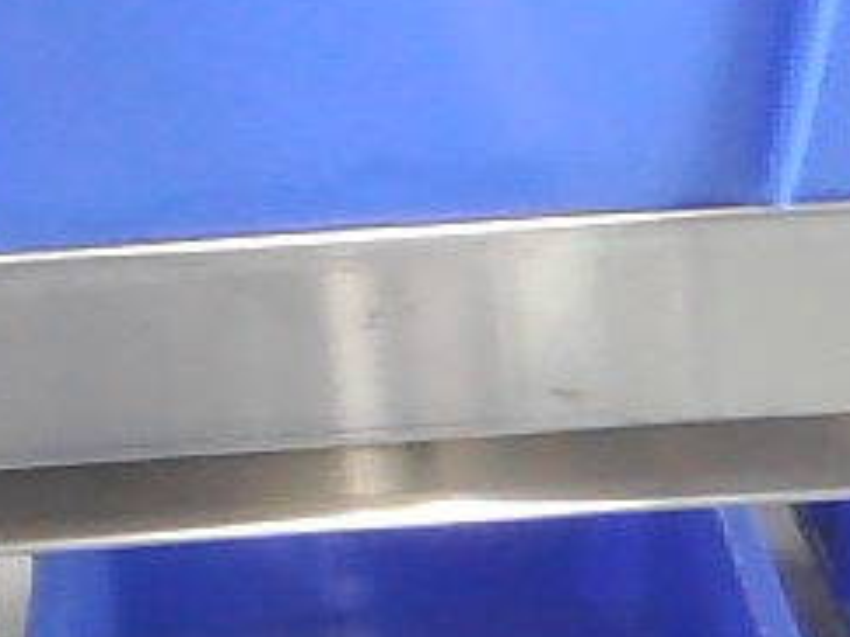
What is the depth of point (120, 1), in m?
0.373
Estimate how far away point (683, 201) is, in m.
0.416
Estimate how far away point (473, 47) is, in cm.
38.6
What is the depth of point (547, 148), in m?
0.405
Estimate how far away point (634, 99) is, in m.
0.396
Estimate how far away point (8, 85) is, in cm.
38.4
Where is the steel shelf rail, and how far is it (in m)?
(43, 397), 0.428 m
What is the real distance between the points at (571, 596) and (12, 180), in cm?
69.2
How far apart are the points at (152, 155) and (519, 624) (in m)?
0.680
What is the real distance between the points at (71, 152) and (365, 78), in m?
0.070
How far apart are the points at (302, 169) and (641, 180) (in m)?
0.082
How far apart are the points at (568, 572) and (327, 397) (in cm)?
60.2
